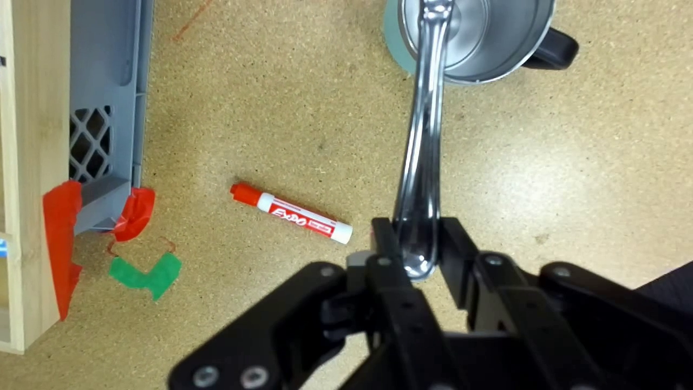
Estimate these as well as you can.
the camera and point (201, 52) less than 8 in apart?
no
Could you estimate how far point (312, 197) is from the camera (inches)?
15.5 in or so.
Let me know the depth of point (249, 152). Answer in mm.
Looks like 377 mm.
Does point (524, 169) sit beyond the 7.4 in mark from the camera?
yes
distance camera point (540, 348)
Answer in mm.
Somewhere near 82 mm.
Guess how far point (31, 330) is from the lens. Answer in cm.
I'd estimate 27.2 cm.
